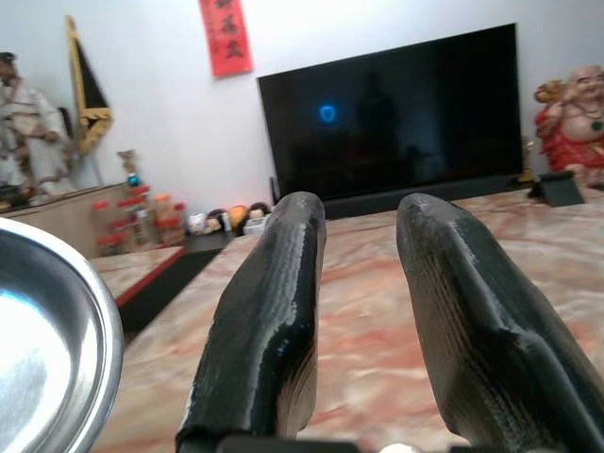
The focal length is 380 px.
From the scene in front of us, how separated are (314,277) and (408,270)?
1.45 inches

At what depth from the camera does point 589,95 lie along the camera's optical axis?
1.412m

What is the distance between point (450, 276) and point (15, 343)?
23.2 cm

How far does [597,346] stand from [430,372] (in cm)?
36.2

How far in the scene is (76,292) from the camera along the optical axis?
0.215 meters

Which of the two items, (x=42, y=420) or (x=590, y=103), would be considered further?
(x=590, y=103)

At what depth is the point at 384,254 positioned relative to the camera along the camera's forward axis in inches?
26.84

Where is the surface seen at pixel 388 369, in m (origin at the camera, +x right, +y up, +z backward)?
(0.086, -0.149, -0.374)

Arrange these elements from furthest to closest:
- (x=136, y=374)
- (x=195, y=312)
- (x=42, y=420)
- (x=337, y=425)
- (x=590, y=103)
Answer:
1. (x=590, y=103)
2. (x=195, y=312)
3. (x=136, y=374)
4. (x=337, y=425)
5. (x=42, y=420)

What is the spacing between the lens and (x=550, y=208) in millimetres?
784

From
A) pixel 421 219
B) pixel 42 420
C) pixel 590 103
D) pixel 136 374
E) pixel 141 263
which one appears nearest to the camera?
pixel 421 219

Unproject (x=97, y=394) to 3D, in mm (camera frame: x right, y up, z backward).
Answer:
(-98, -86, -184)

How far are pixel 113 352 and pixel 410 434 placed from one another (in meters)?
0.227

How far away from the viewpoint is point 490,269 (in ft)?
0.209

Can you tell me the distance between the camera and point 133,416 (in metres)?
0.382

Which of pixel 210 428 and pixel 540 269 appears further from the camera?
pixel 540 269

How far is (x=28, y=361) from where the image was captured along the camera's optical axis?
20.1cm

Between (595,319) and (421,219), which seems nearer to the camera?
(421,219)

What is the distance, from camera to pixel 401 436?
0.957ft

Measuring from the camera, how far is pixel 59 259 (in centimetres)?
21.7

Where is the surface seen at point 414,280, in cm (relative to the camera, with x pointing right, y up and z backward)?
(2.6, -1.4, -8.8)

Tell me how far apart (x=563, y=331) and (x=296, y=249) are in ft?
0.150

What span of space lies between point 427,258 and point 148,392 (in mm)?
435
